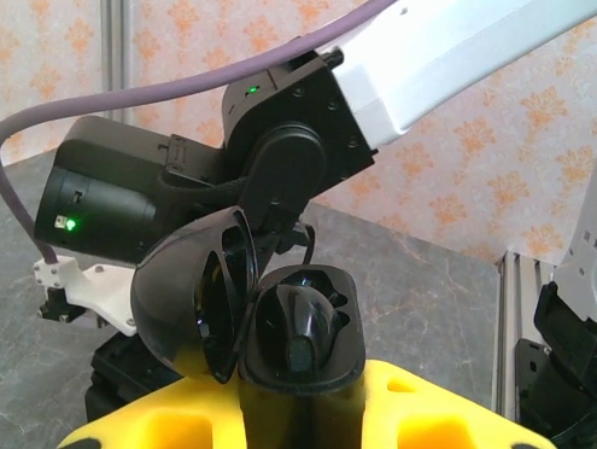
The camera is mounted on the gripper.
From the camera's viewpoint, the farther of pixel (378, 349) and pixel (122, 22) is pixel (122, 22).
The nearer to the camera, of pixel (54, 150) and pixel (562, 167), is pixel (562, 167).
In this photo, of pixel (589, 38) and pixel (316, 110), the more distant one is pixel (589, 38).
